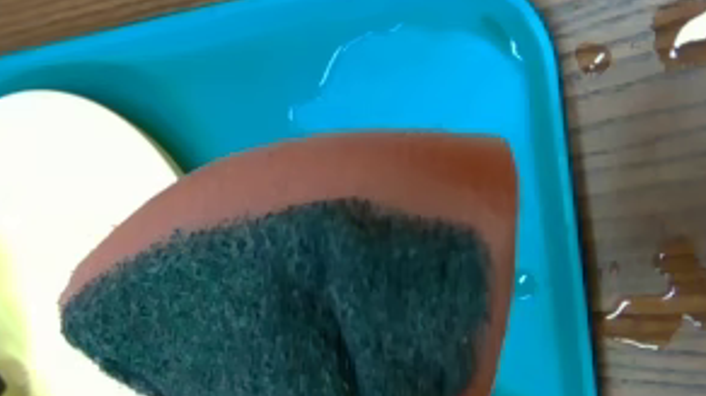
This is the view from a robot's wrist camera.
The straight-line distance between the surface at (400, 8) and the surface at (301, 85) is 5.3 centimeters.
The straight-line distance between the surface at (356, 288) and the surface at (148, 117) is 29.6 centimeters.
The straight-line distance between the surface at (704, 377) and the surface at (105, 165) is 27.4 centimeters.
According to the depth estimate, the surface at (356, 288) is 8.7 centimeters from the camera.
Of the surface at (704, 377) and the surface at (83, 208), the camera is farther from the surface at (83, 208).
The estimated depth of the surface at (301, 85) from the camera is 33.1 centimeters.
